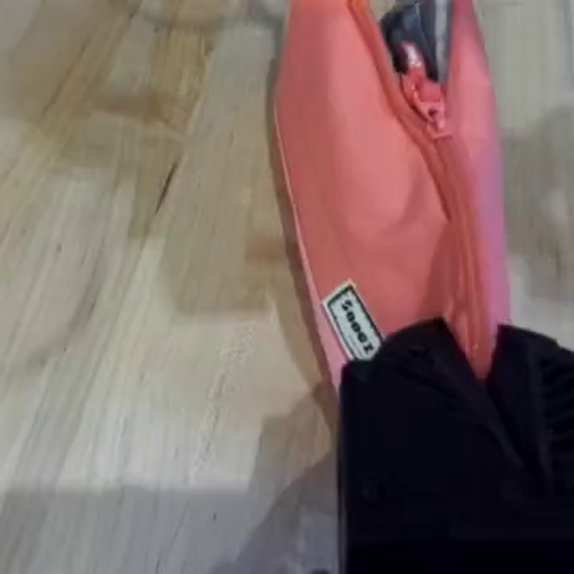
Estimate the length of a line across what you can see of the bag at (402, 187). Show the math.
Actual span ≈ 8.9 cm
Edges: (289, 194), (501, 182)
Span in the image = sqrt((501 - 289)^2 + (194 - 182)^2) = 212 px
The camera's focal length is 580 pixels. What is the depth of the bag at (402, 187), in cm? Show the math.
Depth = focal length * actual span / span in the image = 580 * 8.9 / 212 = 24.3 cm
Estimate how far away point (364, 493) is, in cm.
10.3
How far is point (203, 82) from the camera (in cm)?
31.3
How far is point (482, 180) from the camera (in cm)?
21.7
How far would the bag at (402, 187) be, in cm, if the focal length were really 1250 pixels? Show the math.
Depth = focal length * actual span / span in the image = 1250 * 8.9 / 212 = 52.5 cm
